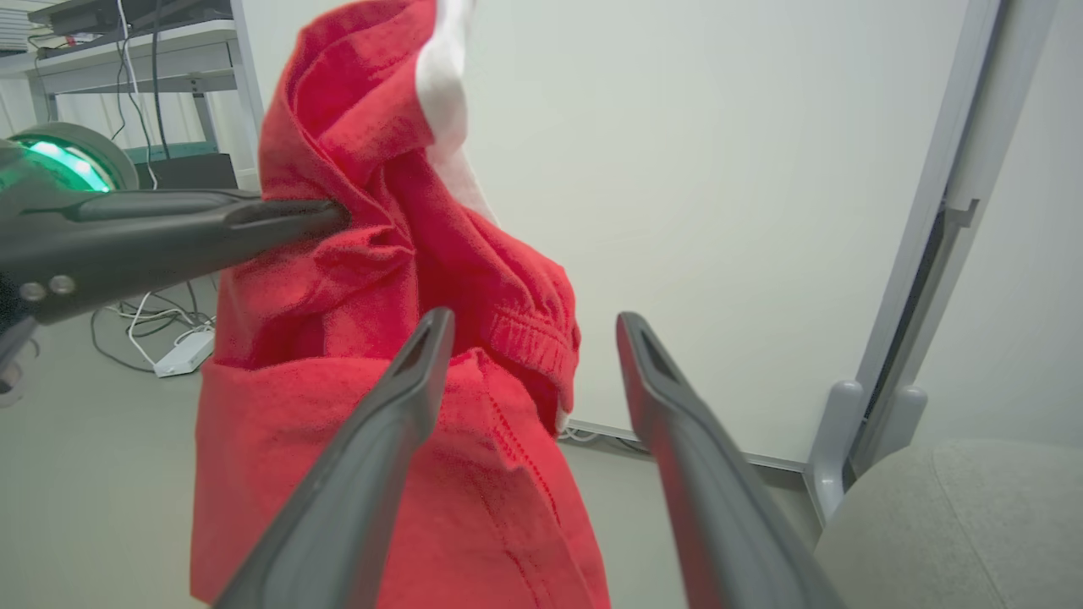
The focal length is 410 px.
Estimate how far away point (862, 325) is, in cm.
55.0
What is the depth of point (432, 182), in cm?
11.5
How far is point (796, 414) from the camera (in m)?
0.627
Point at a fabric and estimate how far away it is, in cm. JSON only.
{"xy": [325, 303], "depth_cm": 11.2}
